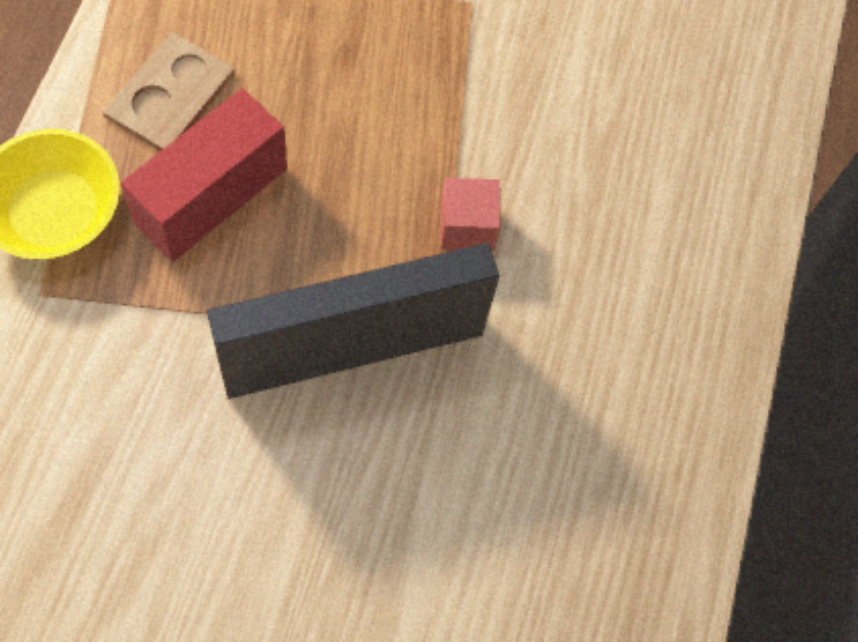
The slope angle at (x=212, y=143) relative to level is 0 degrees.
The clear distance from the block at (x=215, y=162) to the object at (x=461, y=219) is 115 mm.
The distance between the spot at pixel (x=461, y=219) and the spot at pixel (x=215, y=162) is 173 mm.
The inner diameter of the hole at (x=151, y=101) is 30 mm.
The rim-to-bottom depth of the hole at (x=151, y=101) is 6 mm.
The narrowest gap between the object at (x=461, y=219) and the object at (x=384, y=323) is 41 mm.
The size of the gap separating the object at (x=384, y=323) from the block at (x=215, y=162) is 85 mm.
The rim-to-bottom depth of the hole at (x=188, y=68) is 5 mm.
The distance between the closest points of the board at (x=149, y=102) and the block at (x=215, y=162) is 25 mm.
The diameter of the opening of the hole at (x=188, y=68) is 26 mm.
